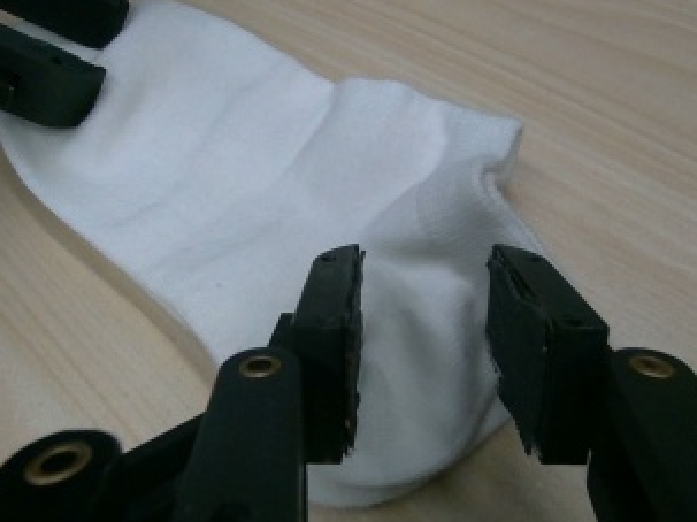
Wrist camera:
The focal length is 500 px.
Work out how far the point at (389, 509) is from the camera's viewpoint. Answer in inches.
3.4 inches
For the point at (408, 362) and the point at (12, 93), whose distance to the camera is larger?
The point at (12, 93)
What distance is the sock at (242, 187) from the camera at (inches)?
5.2 inches
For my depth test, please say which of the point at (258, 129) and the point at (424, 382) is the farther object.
The point at (258, 129)
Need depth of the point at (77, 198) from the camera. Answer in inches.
5.7 inches
